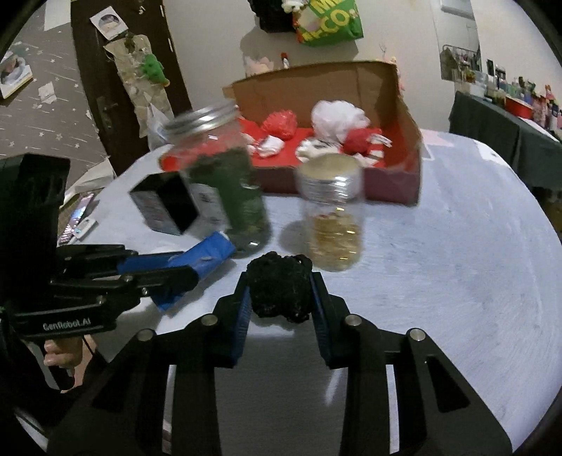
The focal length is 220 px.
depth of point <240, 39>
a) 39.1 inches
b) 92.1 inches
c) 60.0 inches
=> a
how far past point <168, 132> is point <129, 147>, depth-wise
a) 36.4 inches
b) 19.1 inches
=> a
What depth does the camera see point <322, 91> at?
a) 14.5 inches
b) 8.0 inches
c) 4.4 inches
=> a
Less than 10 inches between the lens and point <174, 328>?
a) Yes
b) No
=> a
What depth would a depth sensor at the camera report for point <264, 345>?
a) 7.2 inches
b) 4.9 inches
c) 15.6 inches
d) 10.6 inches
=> b
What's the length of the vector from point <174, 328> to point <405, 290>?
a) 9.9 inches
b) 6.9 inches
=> b
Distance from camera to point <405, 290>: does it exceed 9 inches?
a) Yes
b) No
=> b
